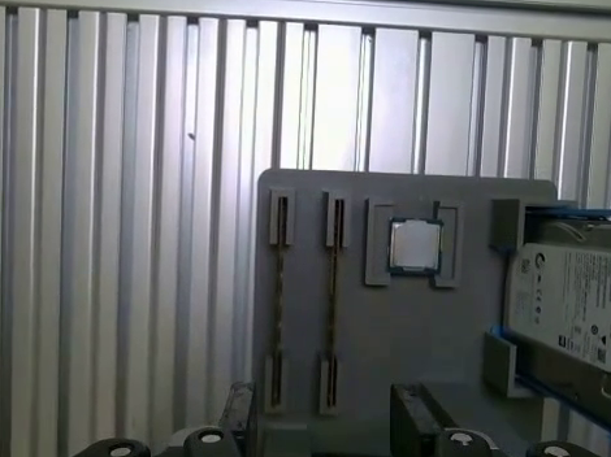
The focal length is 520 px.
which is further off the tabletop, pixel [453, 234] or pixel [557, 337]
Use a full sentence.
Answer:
Of pixel [453, 234] and pixel [557, 337], pixel [557, 337] is higher.
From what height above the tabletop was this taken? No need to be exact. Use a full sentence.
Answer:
The lens's height over the tabletop is 0.35 metres.
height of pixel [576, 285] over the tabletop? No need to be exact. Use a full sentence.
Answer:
Pixel [576, 285] is 0.09 metres above the tabletop.
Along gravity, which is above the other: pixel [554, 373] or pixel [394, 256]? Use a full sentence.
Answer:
The one that's higher is pixel [554, 373].
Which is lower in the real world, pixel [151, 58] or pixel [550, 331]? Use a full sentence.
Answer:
The one that's lower is pixel [151, 58].
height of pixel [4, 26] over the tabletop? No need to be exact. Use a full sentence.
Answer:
Pixel [4, 26] is 0.00 metres above the tabletop.
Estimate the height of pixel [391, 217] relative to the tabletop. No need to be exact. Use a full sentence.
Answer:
Relative to the tabletop, the height of pixel [391, 217] is 0.02 metres.
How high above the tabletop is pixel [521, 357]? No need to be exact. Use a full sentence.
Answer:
Relative to the tabletop, the height of pixel [521, 357] is 0.04 metres.
